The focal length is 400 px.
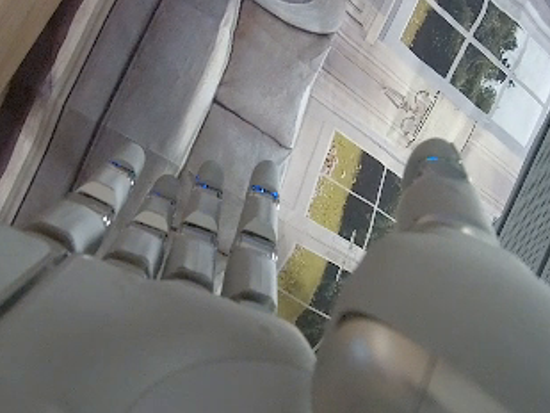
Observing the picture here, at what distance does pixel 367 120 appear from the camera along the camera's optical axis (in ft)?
2.355

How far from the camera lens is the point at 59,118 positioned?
51.0 cm

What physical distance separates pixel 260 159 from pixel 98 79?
24.9 centimetres

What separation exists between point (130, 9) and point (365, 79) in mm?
402

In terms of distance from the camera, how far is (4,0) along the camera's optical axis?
35.9 centimetres

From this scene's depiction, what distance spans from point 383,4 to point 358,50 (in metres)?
0.085

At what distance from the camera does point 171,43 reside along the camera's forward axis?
54.3 centimetres

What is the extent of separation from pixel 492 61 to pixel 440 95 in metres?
0.133

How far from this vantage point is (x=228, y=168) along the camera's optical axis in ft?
1.913

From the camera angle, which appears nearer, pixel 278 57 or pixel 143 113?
pixel 143 113

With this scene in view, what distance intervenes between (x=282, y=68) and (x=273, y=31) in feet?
0.182

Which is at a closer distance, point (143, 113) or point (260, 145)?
point (143, 113)

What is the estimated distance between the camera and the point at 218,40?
0.576 metres

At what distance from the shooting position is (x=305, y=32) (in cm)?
64.5

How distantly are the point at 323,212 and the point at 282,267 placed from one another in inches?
4.27

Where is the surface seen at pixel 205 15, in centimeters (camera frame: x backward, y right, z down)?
(-56.8, -10.3, -26.1)

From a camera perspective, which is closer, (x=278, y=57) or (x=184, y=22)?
(x=184, y=22)

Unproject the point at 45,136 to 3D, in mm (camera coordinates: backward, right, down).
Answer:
(-513, -309, -88)

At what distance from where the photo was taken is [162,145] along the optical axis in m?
0.550

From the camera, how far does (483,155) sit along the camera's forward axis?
82.6 centimetres

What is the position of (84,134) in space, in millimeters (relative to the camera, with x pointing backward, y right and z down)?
(-524, -260, -91)
